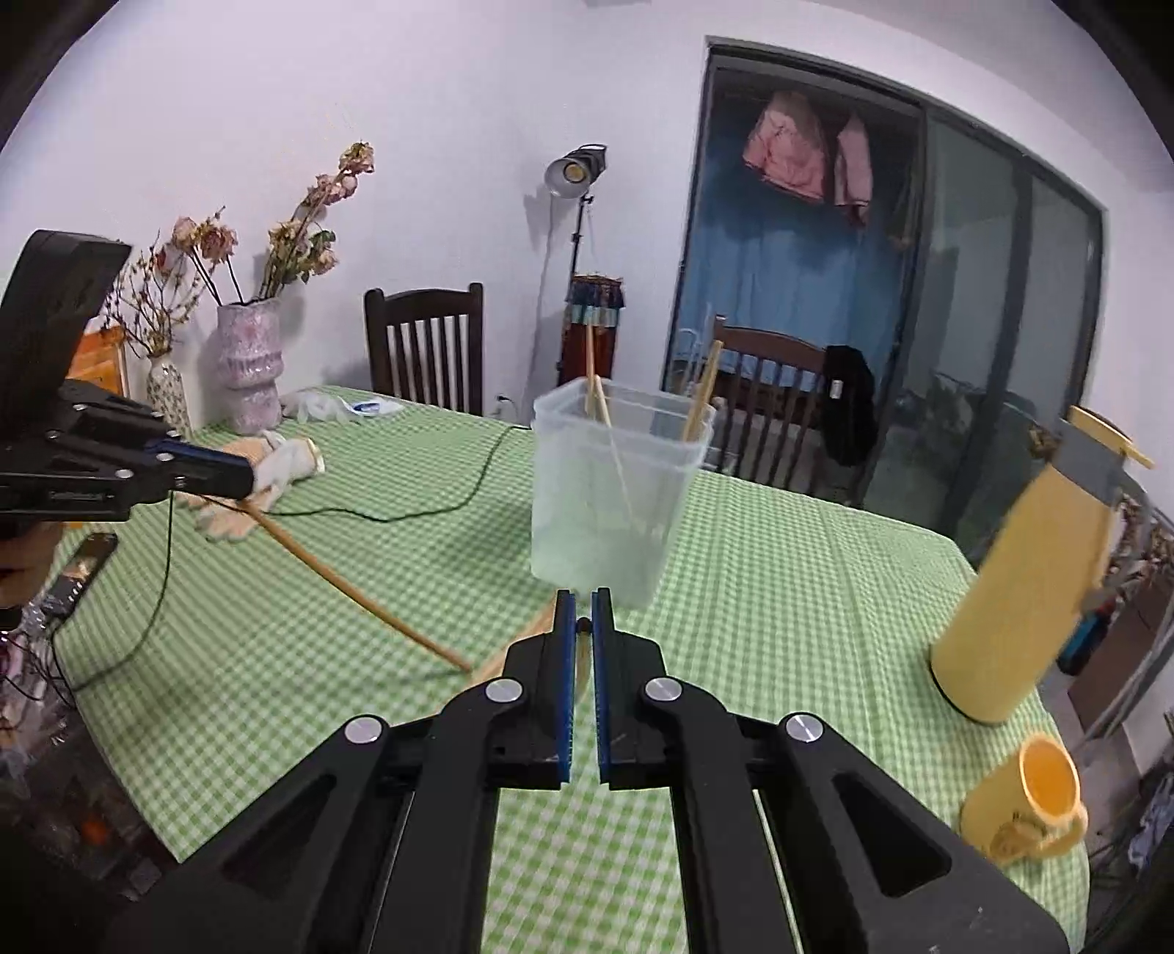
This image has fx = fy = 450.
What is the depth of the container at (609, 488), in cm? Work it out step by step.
Actual span ≈ 13.1 cm
Edge pixels: (534, 465), (682, 509)
Apparent span = √((682 - 534)² + (509 - 465)²) = 154 px
Distance = focal length · actual span / apparent span = 450 · 13.1 / 154 = 38.3 cm
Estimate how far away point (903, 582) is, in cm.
48.5
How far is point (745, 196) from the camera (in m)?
2.455
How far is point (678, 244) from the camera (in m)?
1.713
